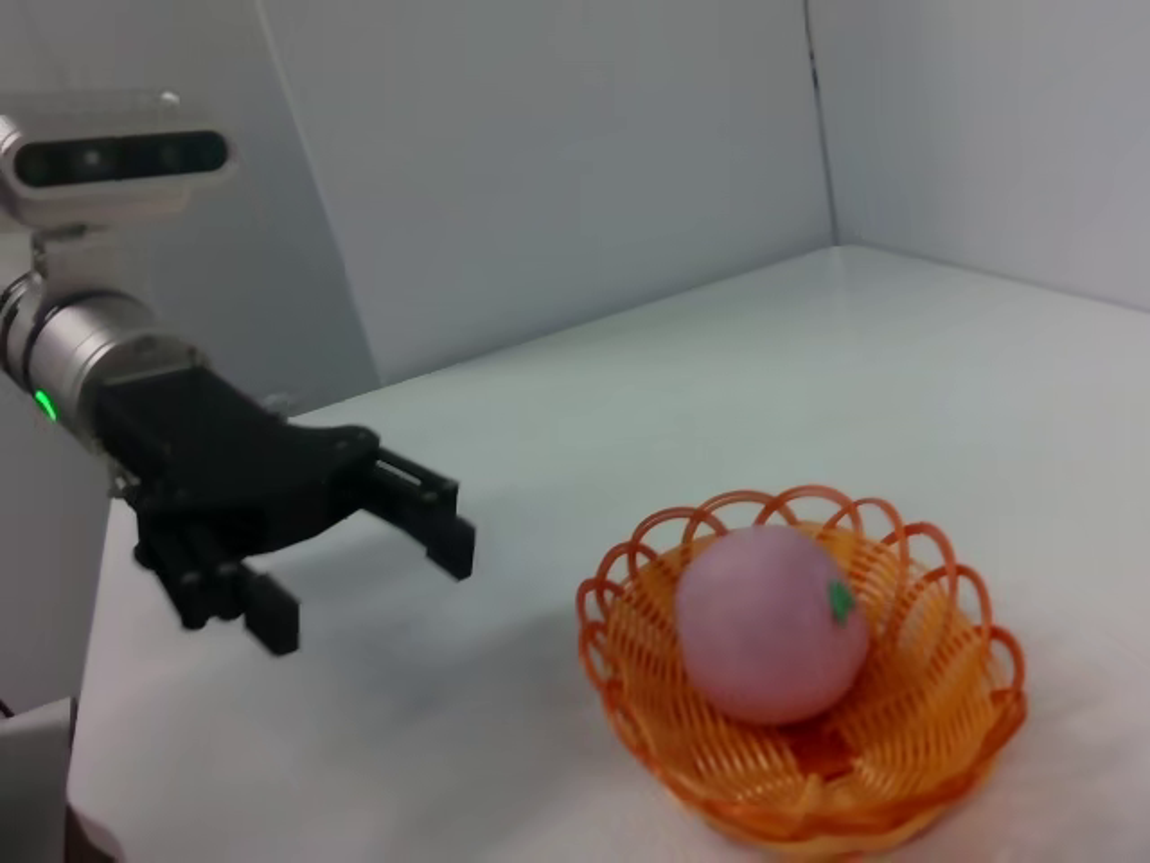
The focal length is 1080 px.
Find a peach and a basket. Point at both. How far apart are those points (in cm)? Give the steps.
Peach: at (771, 622), depth ~ 33.0 cm
Basket: at (935, 720), depth ~ 32.9 cm
Difference in the image plane ~ 5.6 cm
Depth difference = 33.0 - 32.9 = 0.1 cm
Distance = sqrt(difference in the image plane**2 + depth difference**2) = sqrt(5.6**2 + 0.1**2) = 5.6 cm
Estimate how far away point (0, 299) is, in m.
0.416
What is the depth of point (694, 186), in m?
0.877
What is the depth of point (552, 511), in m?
0.559
